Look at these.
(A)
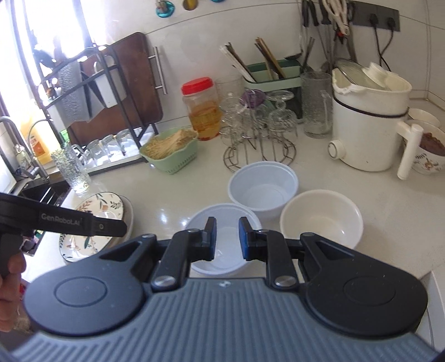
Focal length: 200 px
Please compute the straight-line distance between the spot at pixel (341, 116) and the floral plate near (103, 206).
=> about 52.9 cm
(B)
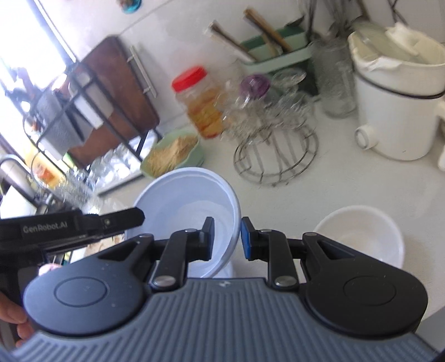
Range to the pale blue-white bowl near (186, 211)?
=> about 19.3 cm
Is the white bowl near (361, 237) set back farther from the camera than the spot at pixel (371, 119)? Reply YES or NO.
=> NO
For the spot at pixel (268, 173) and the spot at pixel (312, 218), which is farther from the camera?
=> the spot at pixel (268, 173)
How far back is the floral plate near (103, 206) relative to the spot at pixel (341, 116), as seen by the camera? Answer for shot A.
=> about 6.4 cm
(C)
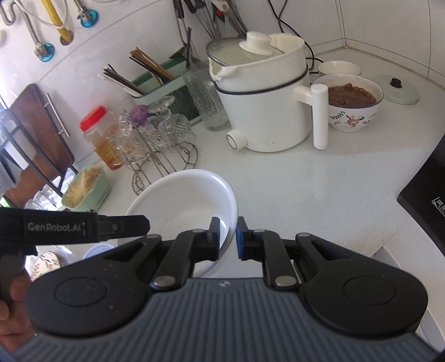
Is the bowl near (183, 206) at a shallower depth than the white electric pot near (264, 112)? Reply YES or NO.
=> YES
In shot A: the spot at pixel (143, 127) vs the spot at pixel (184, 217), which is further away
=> the spot at pixel (143, 127)
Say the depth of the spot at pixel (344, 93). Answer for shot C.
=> about 35.9 cm
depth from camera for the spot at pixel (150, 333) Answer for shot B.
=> about 3.4 cm
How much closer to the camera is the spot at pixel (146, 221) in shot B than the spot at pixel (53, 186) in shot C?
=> 23.0 cm
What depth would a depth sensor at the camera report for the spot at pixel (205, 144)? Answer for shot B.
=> about 51.0 cm
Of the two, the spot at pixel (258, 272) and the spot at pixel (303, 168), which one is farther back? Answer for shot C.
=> the spot at pixel (303, 168)
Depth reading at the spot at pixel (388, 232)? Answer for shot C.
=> about 20.4 cm
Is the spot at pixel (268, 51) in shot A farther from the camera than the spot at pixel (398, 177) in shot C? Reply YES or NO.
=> YES
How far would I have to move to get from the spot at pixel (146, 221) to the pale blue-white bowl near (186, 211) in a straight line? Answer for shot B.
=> about 4.0 cm
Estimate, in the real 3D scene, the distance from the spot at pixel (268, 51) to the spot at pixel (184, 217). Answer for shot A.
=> about 44.0 cm
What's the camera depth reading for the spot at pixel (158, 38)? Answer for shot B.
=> about 41.6 cm
